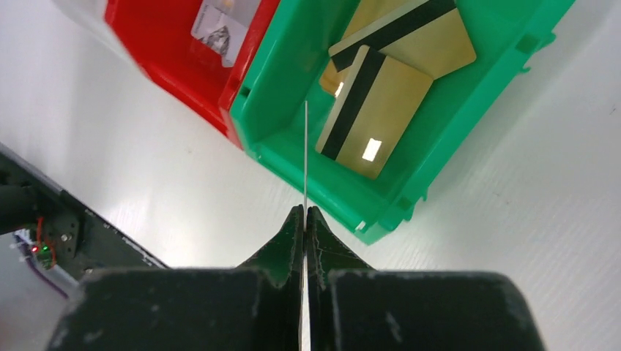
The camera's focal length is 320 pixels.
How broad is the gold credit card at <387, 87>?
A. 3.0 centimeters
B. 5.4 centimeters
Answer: B
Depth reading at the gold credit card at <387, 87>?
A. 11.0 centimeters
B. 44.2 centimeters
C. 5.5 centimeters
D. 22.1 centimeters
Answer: D
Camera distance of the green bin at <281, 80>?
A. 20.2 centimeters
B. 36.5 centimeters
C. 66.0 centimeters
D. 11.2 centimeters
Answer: A
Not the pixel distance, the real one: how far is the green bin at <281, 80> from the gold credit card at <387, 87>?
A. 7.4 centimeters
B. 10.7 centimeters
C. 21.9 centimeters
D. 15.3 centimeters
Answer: A
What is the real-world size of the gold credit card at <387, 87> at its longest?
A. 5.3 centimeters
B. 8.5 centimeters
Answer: B
